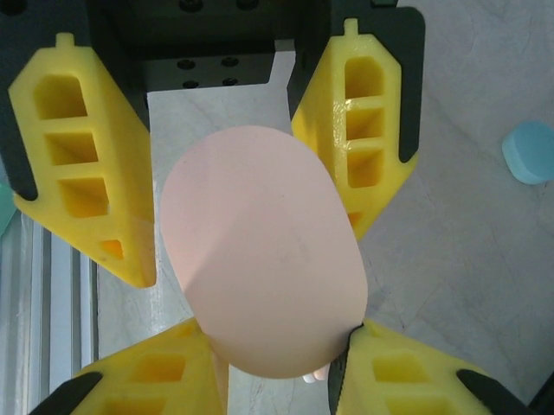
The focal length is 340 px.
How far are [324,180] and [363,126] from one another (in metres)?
0.035

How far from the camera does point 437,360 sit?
2.61 inches

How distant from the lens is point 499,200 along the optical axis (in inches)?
12.91

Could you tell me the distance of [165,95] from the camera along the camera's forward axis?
37.1 cm

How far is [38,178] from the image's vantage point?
0.270ft

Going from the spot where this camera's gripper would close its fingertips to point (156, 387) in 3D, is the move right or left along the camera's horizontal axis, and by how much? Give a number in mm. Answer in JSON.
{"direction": "left", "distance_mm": 22}

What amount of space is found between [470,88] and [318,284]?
0.376m

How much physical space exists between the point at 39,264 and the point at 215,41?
32.0 centimetres

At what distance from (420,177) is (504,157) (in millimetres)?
88

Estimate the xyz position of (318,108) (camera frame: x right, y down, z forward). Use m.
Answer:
(0.013, -0.030, 0.101)

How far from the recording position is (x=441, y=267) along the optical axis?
31.5 centimetres

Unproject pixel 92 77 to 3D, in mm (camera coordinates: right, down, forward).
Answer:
(-43, -31, 80)

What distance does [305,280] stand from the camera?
7.4cm

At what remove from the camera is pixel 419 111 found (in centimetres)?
9.3

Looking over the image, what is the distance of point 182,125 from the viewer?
362 mm

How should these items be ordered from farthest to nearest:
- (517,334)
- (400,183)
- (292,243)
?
(517,334)
(400,183)
(292,243)

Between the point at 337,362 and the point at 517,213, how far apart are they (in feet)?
1.120

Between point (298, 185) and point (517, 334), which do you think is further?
point (517, 334)

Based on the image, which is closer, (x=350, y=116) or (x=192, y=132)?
(x=350, y=116)

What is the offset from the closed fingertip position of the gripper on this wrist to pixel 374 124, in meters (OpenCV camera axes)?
(0.027, -0.059, 0.003)

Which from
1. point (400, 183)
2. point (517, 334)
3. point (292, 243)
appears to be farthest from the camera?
point (517, 334)

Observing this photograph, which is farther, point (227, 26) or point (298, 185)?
point (227, 26)

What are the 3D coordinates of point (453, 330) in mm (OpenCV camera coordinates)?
(161, 109, 302)

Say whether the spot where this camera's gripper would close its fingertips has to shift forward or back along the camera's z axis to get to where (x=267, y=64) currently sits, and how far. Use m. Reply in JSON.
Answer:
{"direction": "forward", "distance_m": 0.037}

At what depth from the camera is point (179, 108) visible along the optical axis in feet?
1.204

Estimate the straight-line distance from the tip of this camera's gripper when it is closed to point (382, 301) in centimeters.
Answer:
24.4
